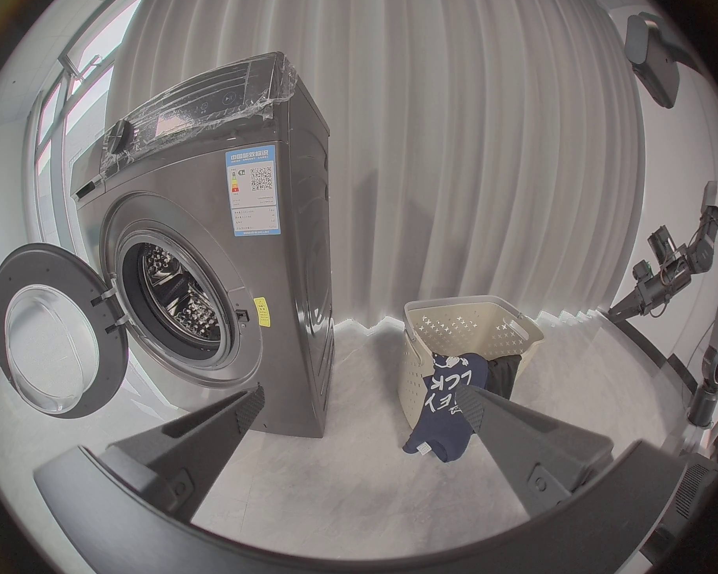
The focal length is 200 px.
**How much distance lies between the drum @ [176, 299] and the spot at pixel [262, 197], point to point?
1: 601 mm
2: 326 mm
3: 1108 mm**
1

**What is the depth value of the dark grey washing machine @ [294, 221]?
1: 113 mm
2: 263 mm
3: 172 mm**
2

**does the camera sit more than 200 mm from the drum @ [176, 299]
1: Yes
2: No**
1

